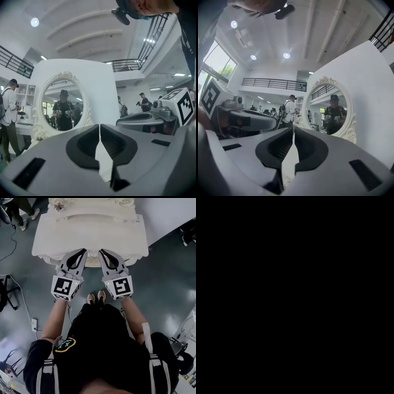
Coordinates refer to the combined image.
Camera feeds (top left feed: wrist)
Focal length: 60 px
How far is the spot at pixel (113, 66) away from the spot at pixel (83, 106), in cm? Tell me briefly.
distance from the spot at pixel (113, 66) to the spot at pixel (83, 106) is roughly 301.1 cm
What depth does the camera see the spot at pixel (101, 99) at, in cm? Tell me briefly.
From the lens, the spot at pixel (101, 99) is about 97.7 cm away.
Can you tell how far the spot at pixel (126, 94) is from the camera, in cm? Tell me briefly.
The depth of the spot at pixel (126, 94) is 356.6 cm.
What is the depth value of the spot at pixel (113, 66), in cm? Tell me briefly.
The distance between the lens and the spot at pixel (113, 66) is 285.5 cm.
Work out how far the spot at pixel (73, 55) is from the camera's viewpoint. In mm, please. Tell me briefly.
From where the picture was taken, the spot at pixel (73, 55) is about 3982 mm away.
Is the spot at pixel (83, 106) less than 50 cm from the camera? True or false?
false
